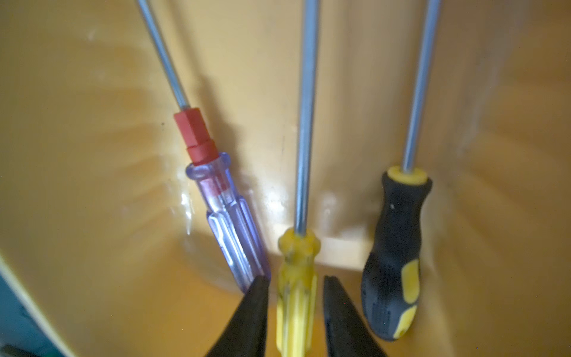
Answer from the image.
Does going left move the gripper away from the shallow yellow plastic storage box @ (x=116, y=165)? Reply YES or NO.
Answer: NO
From what you can see on screen, is the yellow-handled screwdriver @ (x=391, y=272) up or down from the shallow yellow plastic storage box @ (x=116, y=165)?
Answer: down
Against the yellow-handled screwdriver @ (x=391, y=272), is the shallow yellow plastic storage box @ (x=116, y=165) positioned right or left in this shot?
Answer: left
